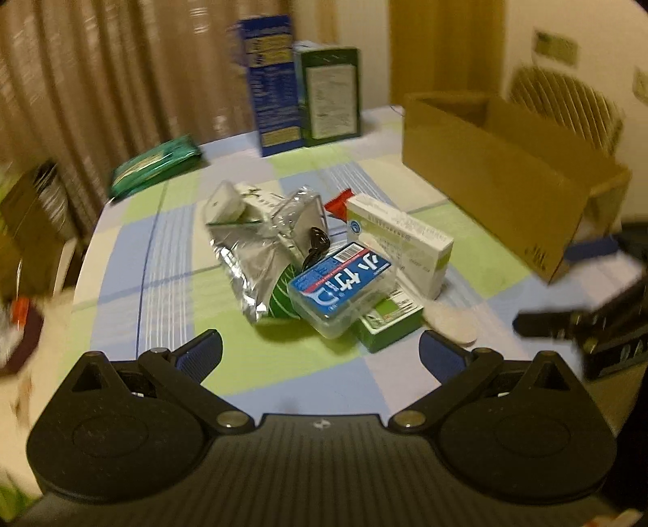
Judging by the image, which way, down or up, should the red packet go to reach the green box at (x=389, y=324)?
Down.
On the screen, to get to the open cardboard box at (x=498, y=183), which vertical direction does the green box at (x=389, y=324) need to take?
Up.
Picture-wise, does getting the green box at (x=389, y=324) to the white box at (x=401, y=243) require moving it down or up?
Up.
